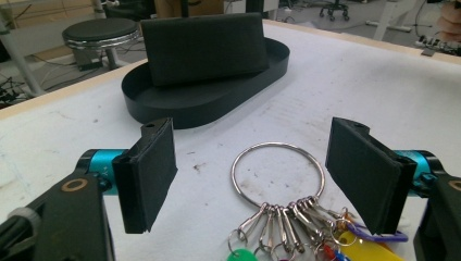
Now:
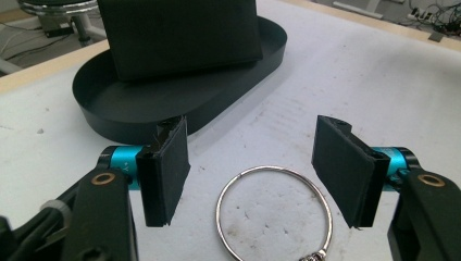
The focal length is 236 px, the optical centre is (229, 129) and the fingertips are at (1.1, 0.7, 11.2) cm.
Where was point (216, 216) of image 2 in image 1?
[231, 174]
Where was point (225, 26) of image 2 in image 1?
[238, 43]
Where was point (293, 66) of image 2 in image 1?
[295, 75]
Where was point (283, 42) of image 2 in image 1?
[285, 56]
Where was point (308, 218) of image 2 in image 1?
[305, 177]
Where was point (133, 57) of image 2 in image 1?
[165, 67]
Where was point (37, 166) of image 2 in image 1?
[95, 143]
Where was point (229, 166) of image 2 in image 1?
[242, 143]
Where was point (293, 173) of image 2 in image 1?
[293, 147]
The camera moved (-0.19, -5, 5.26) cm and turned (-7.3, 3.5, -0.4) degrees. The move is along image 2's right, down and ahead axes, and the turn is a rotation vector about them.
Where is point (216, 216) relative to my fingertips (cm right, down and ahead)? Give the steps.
In image 1: (231, 174)
Lens distortion: small
With the camera's turn undone = (231, 174) rotated by (7.3, -3.5, 0.4) degrees = (216, 143)
Parallax in y = 143 - 216 = -73 px
Pixels from centre = 143 - 129 = 14 px
Depth = (focal length · move down - pixels from centre · move ahead) / parallax = (236 · (-5) - 14 · 5.26) / (-73) = (-1180 - 73.64) / (-73) = -1253.64 / (-73) = 17.2 cm
Right of the camera = (x - centre x) · depth / focal length = (216 - 229) · 17.2 / 236 = -0.9 cm
Down from the camera = (y - centre y) · depth / focal length = (216 - 129) · 17.2 / 236 = 6.3 cm
From the fingertips = (right, down, depth) - fingertips = (-0.9, 6.3, 17.2) - (1.1, 0.7, 11.2) = (-2.0, 5.6, 6.0) cm
Is that point where the fingertips would close? no
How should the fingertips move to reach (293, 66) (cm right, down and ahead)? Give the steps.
In image 1: (295, 75)
Lens distortion: small
With the camera's turn undone = (295, 75) rotated by (7.3, -3.5, 0.4) degrees = (282, 44)
Parallax in y = 44 - 66 = -22 px
Pixels from centre = 44 - 129 = -85 px
Depth = (focal length · move down - pixels from centre · move ahead) / parallax = (236 · (-5) - (-85) · 5.26) / (-22) = (-1180 - (-447.1)) / (-22) = -732.9 / (-22) = 33.3 cm
Right of the camera = (x - centre x) · depth / focal length = (293 - 229) · 33.3 / 236 = 9.0 cm
Down from the camera = (y - centre y) · depth / focal length = (66 - 129) · 33.3 / 236 = -8.9 cm
From the fingertips = (right, down, depth) - fingertips = (9.0, -8.9, 33.3) - (1.1, 0.7, 11.2) = (7.9, -9.6, 22.1) cm
Is that point where the fingertips would close? no
